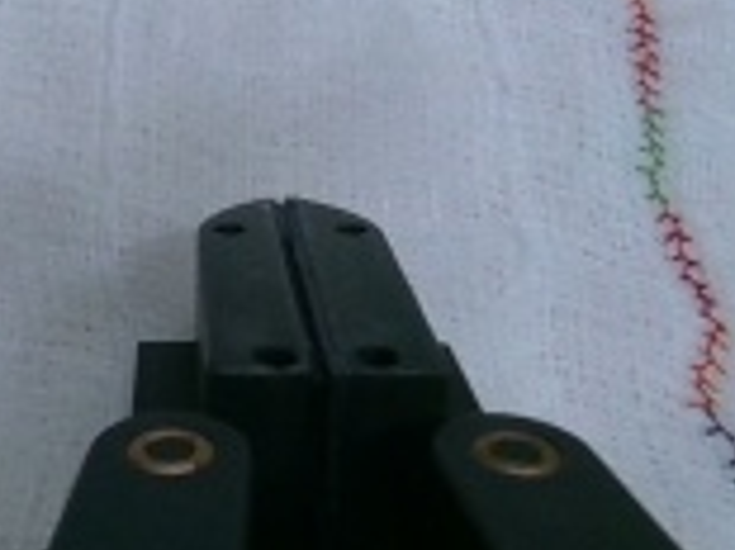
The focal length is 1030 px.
> Give the depth of pixel (x=130, y=471) relative to the camera. In centimetres, please. Roughly is fine. Number only.
7
> Tell me the distance between the cloth located at (x=125, y=16) and pixel (x=704, y=357). In centimetres, please. Roughly is fine. Number only.
8
> what is distance between pixel (x=343, y=504) and pixel (x=116, y=21)
In centimetres, please. Roughly is fine. Number only.
8
> Which of pixel (x=201, y=35) and pixel (x=7, y=471) is at the front, depth-wise?
pixel (x=7, y=471)
> distance from camera to the cloth located at (x=125, y=16)? In centimetres, please. Roughly is fine. Number only.
13
> Not the pixel distance, the real one: how far is pixel (x=618, y=414) from pixel (x=7, y=471)? In centimetres, please. Roughly is fine. Number only.
7
> Less than 21 centimeters from the camera: is that where pixel (x=618, y=414) is? Reply YES or NO.
YES.
